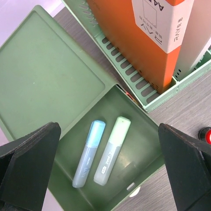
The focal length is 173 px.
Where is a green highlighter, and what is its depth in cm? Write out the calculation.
Position in the image: (112, 150)
Opposite edges: (98, 183), (125, 117)
Size in pixels = √((125 − 98)² + (183 − 117)²) = 71 px
Physical size ≈ 11.7 cm
Distance from the camera = focal length × physical size ÷ size in pixels = 173 × 11.7 ÷ 71 = 28.5 cm
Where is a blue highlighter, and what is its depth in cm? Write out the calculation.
Position in the image: (88, 154)
Opposite edges: (77, 188), (99, 120)
Size in pixels = √((99 − 77)² + (188 − 120)²) = 71 px
Physical size ≈ 11.9 cm
Distance from the camera = focal length × physical size ÷ size in pixels = 173 × 11.9 ÷ 71 = 29.0 cm
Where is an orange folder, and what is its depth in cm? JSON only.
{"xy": [134, 39], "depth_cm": 27.9}
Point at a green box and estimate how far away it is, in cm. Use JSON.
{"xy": [37, 84], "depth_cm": 26.9}
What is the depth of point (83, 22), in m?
0.412
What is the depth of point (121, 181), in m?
0.287
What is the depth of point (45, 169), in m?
0.118
